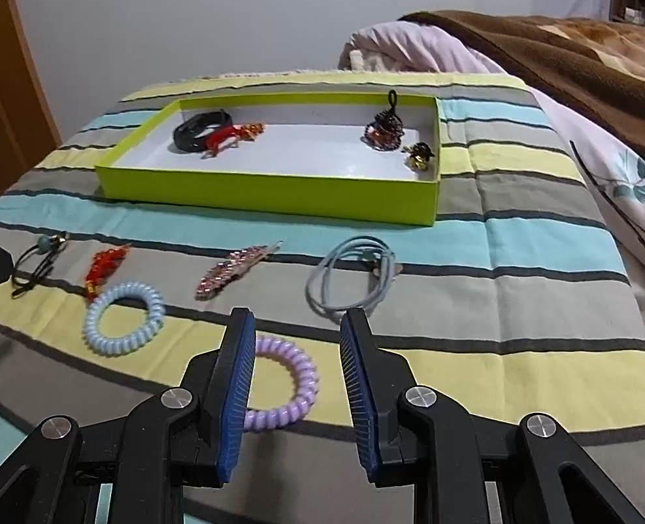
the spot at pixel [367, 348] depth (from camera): 4.0 in
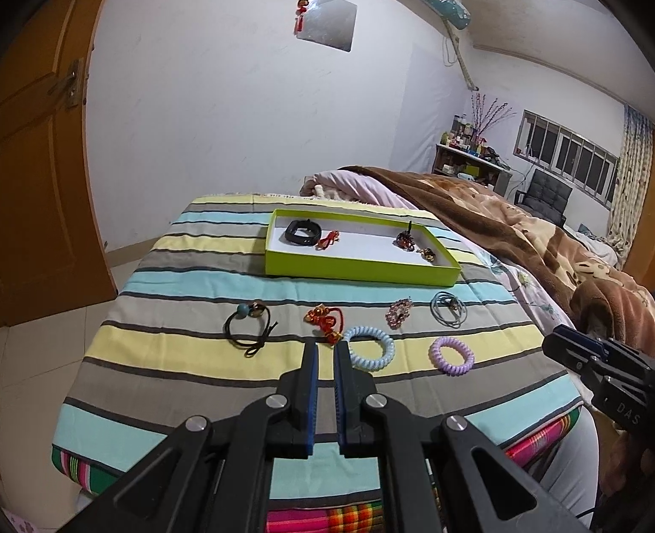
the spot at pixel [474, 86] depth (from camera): 78.5 in
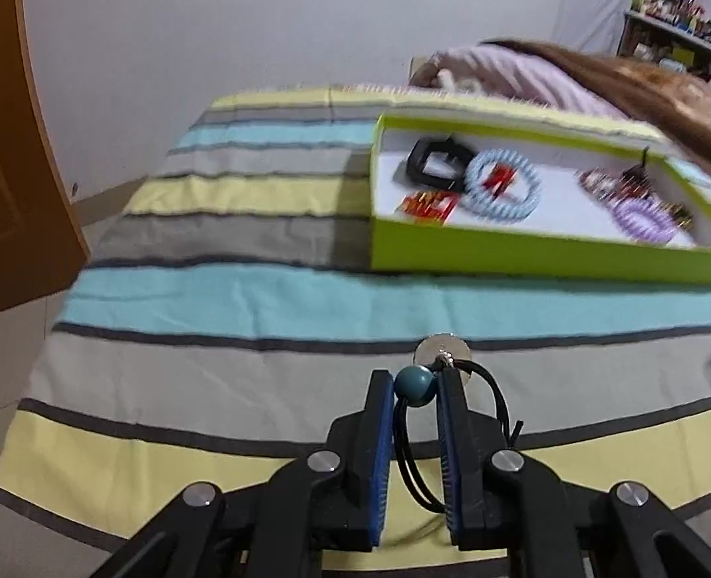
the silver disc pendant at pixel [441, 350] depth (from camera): 5.3 in
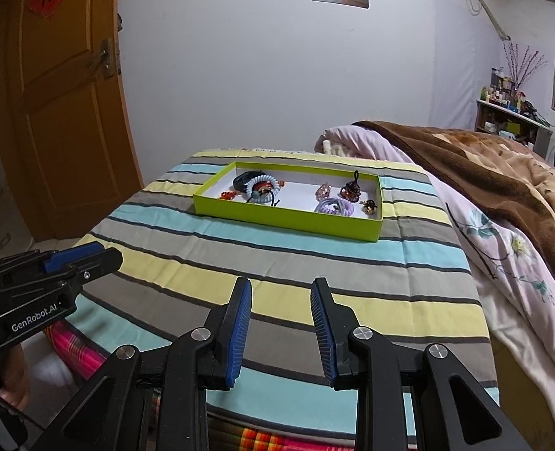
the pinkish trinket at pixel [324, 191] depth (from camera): 16.1 in
